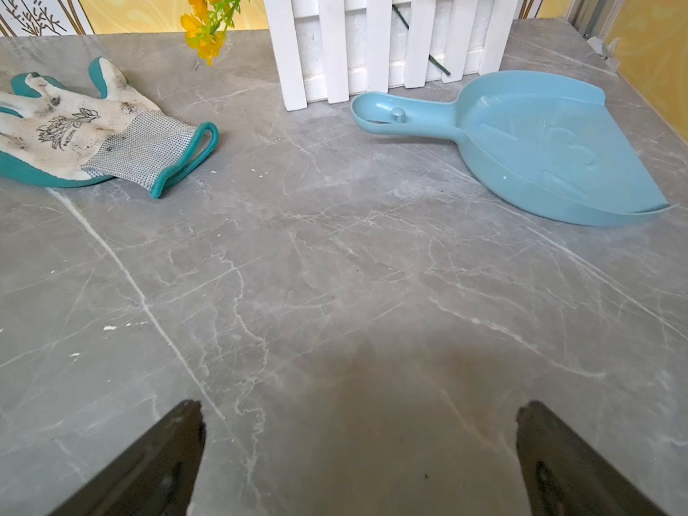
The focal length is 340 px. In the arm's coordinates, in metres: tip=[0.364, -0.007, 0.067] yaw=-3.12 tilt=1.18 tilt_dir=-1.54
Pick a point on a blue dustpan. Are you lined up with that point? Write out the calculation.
Blue dustpan: pixel (534, 131)
Going straight down, the gripper lands at: (355, 457)
Offset right in the picture ≈ 0.138 m
Offset up in the picture ≈ 0.200 m
Picture right, in the arm's axes = (cos(yaw), sin(yaw)) = (cos(-3.12), sin(-3.12)) = (-1.000, -0.022)
Picture up, in the arm's axes = (-sin(yaw), cos(yaw)) = (0.022, -1.000)
Move = offset right · picture right + offset up · picture up = 0.138 · (-1.000, -0.022) + 0.200 · (0.022, -1.000) = (-0.134, -0.203) m
Goal = tip + move = (0.364, -0.007) + (-0.134, -0.203) = (0.230, -0.210) m
Distance to move = √((-0.134)² + (-0.203)²) = 0.243 m
Lined up (within 0.02 m)? 0.243 ≥ 0.02, so no
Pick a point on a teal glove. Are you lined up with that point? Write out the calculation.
Teal glove: pixel (47, 135)
Going straight down, the gripper lands at: (355, 457)
Offset right in the picture ≈ -0.234 m
Offset up in the picture ≈ 0.188 m
Picture right, in the arm's axes = (cos(yaw), sin(yaw)) = (cos(-3.12), sin(-3.12)) = (-1.000, -0.022)
Picture up, in the arm's axes = (-sin(yaw), cos(yaw)) = (0.022, -1.000)
Move = offset right · picture right + offset up · picture up = -0.234 · (-1.000, -0.022) + 0.188 · (0.022, -1.000) = (0.238, -0.183) m
Goal = tip + move = (0.364, -0.007) + (0.238, -0.183) = (0.602, -0.190) m
Distance to move = √(0.238² + (-0.183)²) = 0.300 m
Lined up (within 0.02 m)? 0.300 ≥ 0.02, so no
